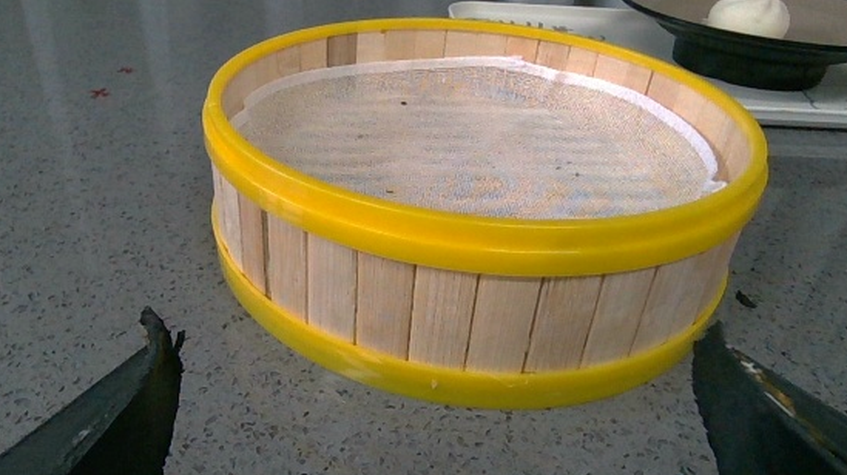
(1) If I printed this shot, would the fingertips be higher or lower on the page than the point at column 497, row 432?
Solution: higher
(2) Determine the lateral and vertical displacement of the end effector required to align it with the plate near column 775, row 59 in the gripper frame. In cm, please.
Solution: 27.0 cm right, then 4.0 cm down
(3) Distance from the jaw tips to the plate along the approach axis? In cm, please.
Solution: roughly 35.0 cm
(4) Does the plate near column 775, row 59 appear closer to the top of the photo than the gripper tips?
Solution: yes
